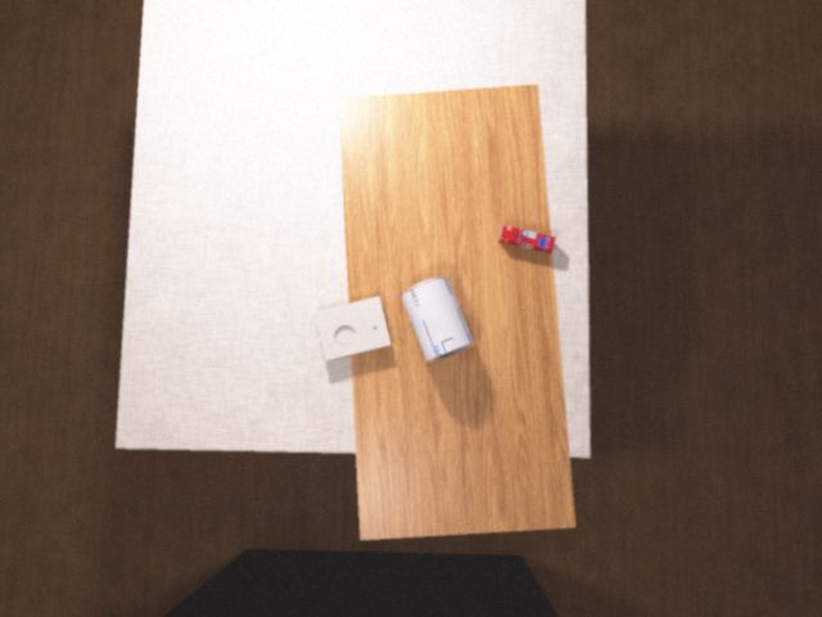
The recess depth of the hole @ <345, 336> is 0.5 centimetres.
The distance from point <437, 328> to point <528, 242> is 19.4 centimetres.
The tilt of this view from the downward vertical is 7 degrees.
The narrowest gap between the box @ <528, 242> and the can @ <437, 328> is 9.8 centimetres.
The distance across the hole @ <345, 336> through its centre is 3.3 centimetres.
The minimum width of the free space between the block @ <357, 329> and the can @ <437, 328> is 3.2 centimetres.
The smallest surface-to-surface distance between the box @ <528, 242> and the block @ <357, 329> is 19.7 centimetres.
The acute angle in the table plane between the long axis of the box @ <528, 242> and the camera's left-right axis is 14 degrees.
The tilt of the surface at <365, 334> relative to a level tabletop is 0 degrees.
